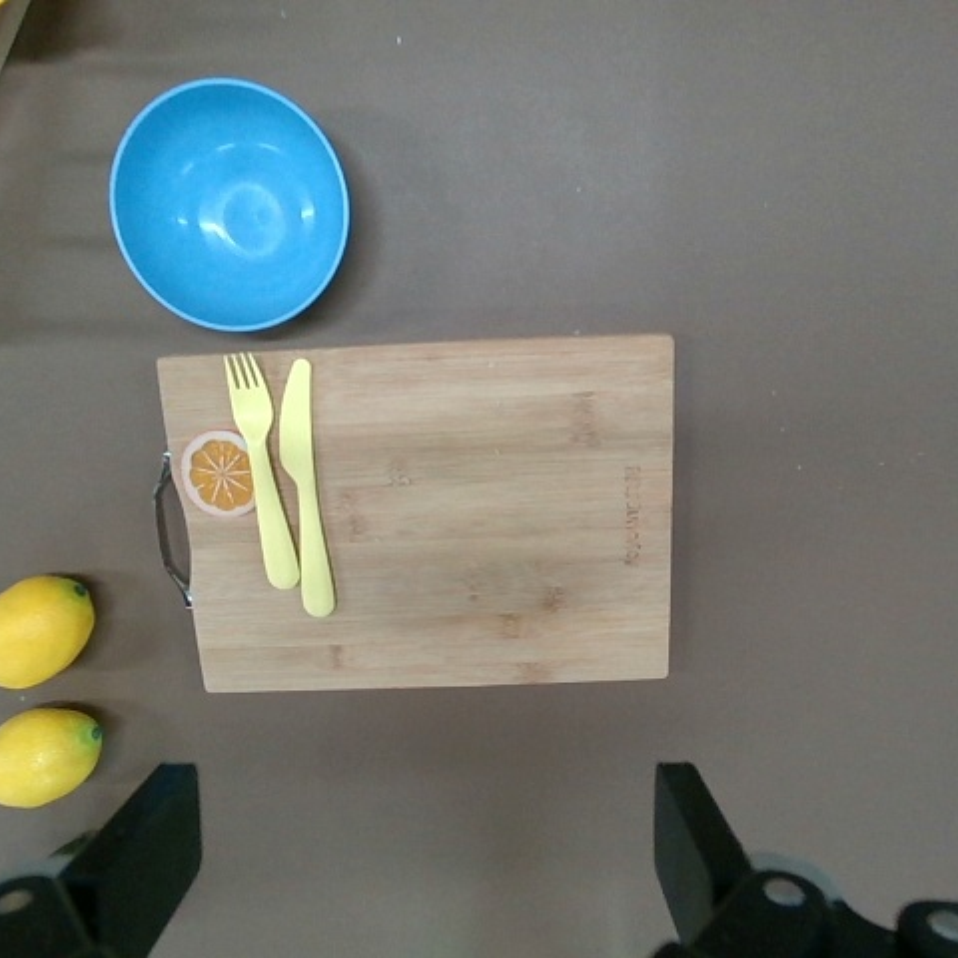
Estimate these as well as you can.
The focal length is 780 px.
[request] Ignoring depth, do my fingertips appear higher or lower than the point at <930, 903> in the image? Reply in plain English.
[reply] In the image, the fingertips appear higher than the point at <930, 903>.
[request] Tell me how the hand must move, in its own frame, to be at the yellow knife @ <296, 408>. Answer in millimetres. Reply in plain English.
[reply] The fingertips will meet the yellow knife @ <296, 408> after a gripper-frame move of 106 mm left, 84 mm up and 341 mm forward.
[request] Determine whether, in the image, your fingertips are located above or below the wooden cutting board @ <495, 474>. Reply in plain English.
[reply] The fingertips appear below the wooden cutting board @ <495, 474> in the image.
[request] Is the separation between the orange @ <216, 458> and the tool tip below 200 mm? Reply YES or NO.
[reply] NO
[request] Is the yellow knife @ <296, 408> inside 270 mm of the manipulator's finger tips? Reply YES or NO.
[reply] NO
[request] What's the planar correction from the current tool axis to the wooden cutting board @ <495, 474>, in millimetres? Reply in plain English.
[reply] In the gripper's frame, pointing the fingers straight at the wooden cutting board @ <495, 474> calls for a shift of 22 mm right and 41 mm up.
